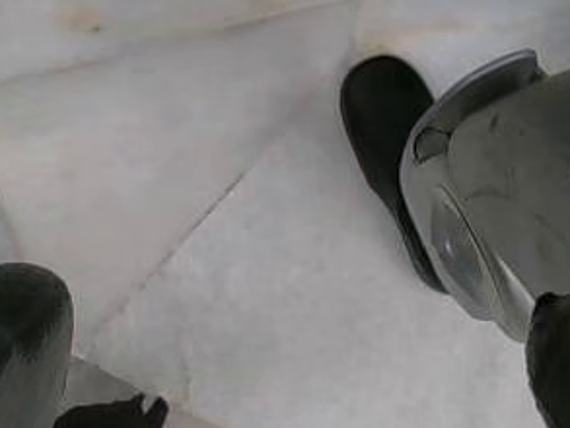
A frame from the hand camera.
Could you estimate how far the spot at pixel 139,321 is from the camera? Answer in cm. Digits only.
66.1
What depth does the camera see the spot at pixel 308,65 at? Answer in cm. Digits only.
61.9
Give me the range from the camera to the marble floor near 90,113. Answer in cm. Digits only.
63.2
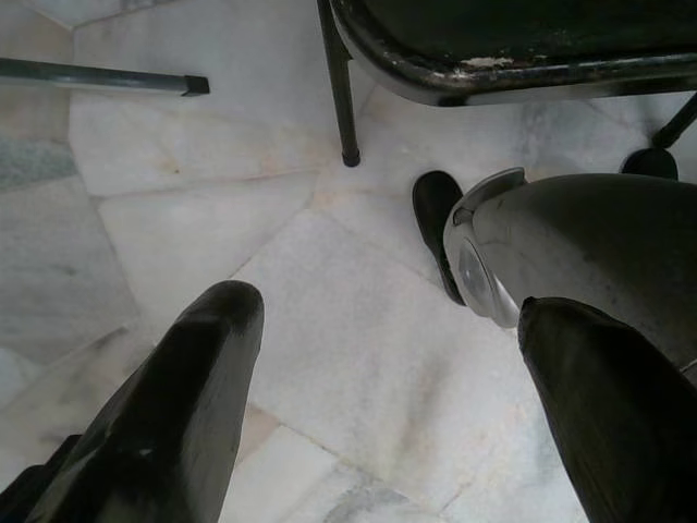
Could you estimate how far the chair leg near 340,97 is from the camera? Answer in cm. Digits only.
48.0
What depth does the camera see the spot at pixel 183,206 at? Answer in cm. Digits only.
64.3
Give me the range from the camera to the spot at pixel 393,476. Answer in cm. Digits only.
68.5
